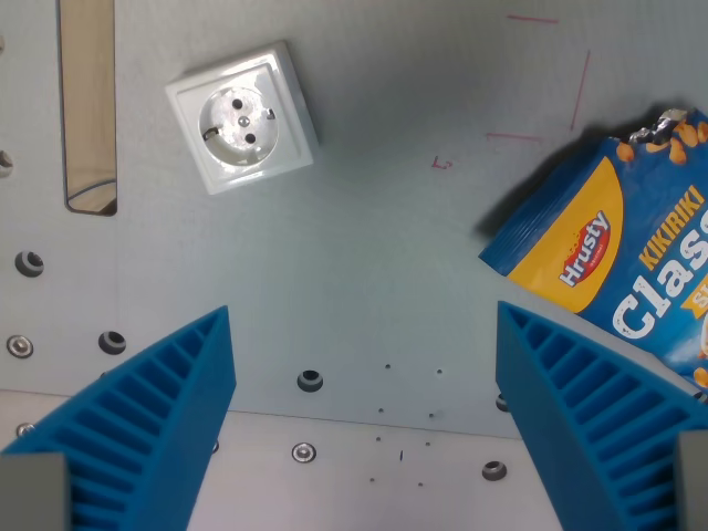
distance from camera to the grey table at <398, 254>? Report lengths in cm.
The grey table at <398, 254> appears at a camera distance of 44 cm.
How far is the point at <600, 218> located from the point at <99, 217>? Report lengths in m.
Measured point to point, the point at <600, 218> and the point at <99, 217> are 0.30 m apart.
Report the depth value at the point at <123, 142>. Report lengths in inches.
The depth of the point at <123, 142> is 16 in.
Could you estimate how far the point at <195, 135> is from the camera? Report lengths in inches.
From the lens, the point at <195, 135> is about 14 in away.
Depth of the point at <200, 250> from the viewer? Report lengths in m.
The depth of the point at <200, 250> is 0.43 m.
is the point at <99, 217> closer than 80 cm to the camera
yes
